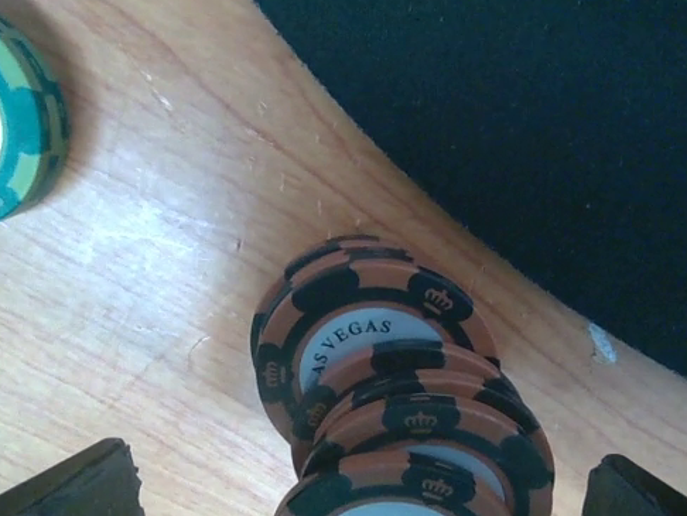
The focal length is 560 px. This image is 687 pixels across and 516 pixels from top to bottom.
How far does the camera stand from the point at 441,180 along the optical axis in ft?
0.332

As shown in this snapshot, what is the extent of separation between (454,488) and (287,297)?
0.038 metres

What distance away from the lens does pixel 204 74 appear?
10.2cm

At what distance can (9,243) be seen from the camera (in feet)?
0.376

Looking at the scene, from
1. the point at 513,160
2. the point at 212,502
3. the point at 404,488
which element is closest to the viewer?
the point at 404,488

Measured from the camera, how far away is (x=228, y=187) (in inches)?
4.22

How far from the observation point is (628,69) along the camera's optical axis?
93mm

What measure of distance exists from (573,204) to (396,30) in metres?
0.044

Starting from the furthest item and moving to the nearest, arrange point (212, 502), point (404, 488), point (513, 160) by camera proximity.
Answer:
point (212, 502), point (513, 160), point (404, 488)

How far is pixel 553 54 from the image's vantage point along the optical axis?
93 mm

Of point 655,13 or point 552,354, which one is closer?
point 655,13

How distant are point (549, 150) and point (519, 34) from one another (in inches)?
0.79

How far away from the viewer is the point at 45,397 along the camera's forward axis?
12.4cm

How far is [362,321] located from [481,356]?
0.063 ft

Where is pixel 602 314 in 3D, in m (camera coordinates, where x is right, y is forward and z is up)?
(0.050, 0.105, -0.011)

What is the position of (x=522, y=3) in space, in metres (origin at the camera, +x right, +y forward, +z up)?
(0.030, 0.092, 0.042)

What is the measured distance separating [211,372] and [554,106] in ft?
0.281

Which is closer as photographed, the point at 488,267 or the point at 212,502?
the point at 488,267

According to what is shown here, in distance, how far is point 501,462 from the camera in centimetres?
8.0

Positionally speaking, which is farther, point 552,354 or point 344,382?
point 552,354

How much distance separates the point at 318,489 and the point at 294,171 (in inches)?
2.22

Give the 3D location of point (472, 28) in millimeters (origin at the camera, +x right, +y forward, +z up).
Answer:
(22, 94, 38)

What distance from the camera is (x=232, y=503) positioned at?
0.128 metres
